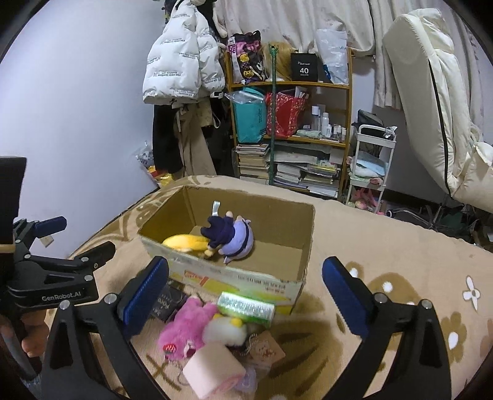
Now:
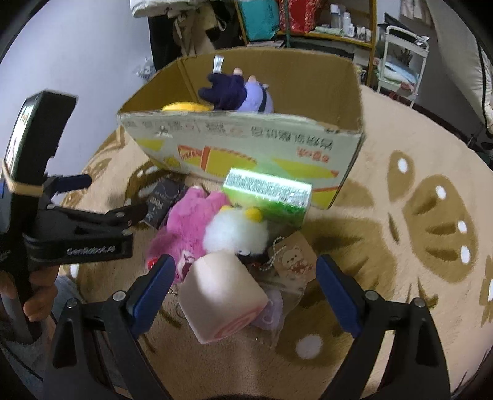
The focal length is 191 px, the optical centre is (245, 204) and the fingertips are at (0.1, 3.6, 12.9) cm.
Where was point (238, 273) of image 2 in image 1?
[226, 357]
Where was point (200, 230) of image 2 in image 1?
[199, 329]
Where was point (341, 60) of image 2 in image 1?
[306, 204]
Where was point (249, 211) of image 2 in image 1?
[234, 320]
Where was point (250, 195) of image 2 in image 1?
[234, 311]
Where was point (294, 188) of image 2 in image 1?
[263, 307]
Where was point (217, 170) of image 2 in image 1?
[211, 288]
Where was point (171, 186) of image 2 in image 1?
[175, 294]
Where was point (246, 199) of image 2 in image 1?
[232, 312]
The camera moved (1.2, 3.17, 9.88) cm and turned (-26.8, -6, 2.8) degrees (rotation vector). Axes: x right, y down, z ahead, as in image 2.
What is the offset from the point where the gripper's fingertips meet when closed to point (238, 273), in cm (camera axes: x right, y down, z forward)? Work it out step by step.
Match in image 1: (226, 357)
Lens distortion: too large to triangulate
Estimated depth ≈ 13.1 cm
Right of the camera ≈ -0.5 cm
Down from the camera ≈ 5.0 cm
Offset = (right, down, depth) − fingertips = (-0.5, 5.0, 13.1) − (0.1, 3.6, 12.9) = (-0.6, 1.4, 0.2) cm
Between the fingers? maybe
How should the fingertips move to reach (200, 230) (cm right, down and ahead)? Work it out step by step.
Match in image 1: (199, 329)
Lens distortion: too large to triangulate
Estimated depth ≈ 17.3 cm
Right of the camera ≈ -4.2 cm
Down from the camera ≈ 2.5 cm
Offset = (right, down, depth) − fingertips = (-4.2, 2.5, 17.3) − (0.1, 3.6, 12.9) = (-4.3, -1.1, 4.4) cm
Between the fingers? no
